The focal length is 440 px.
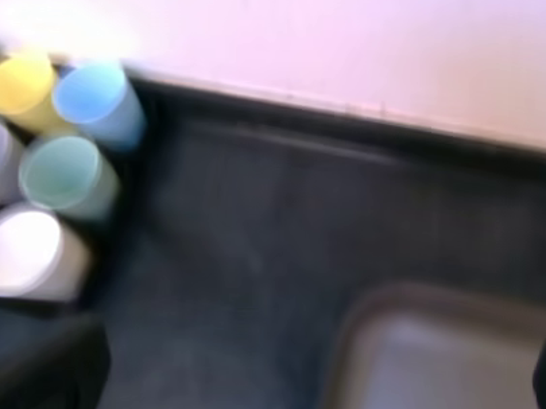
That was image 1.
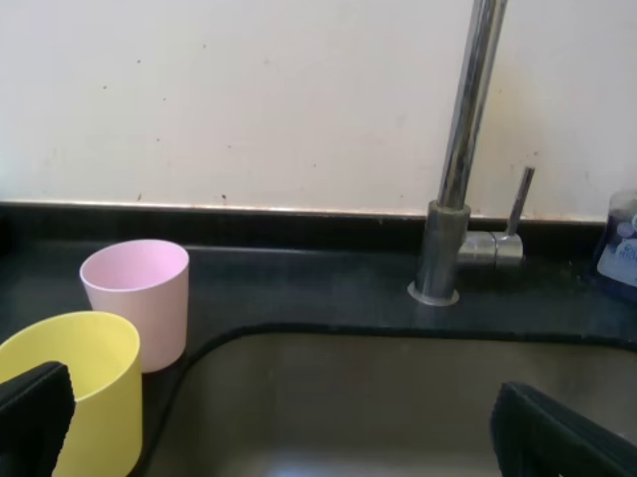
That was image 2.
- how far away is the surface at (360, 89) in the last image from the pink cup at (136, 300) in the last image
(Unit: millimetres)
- 305 mm.
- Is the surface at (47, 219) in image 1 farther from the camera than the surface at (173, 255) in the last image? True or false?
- True.
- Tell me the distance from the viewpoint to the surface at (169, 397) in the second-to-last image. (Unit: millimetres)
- 427 mm.
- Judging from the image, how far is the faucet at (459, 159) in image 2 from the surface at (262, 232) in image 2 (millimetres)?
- 228 mm.
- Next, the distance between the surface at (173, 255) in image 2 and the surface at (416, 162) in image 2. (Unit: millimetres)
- 283 mm.
